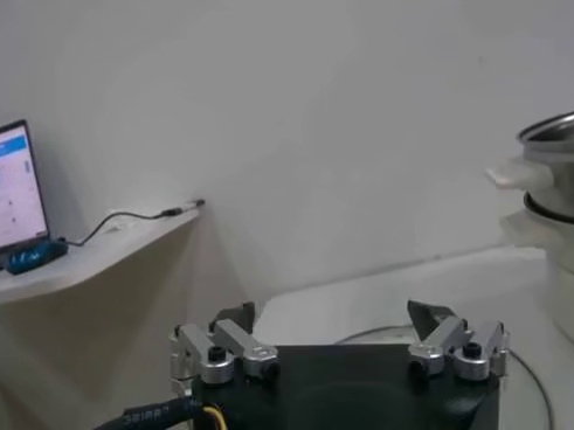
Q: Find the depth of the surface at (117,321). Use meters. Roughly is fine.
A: 0.84
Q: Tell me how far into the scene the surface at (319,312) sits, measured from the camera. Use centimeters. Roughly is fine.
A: 63
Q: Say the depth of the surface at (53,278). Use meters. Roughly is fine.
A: 0.44
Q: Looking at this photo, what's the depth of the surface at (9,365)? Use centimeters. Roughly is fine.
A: 91
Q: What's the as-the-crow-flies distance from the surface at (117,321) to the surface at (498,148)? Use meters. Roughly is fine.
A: 0.82
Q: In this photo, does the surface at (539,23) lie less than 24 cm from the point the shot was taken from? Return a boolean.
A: False
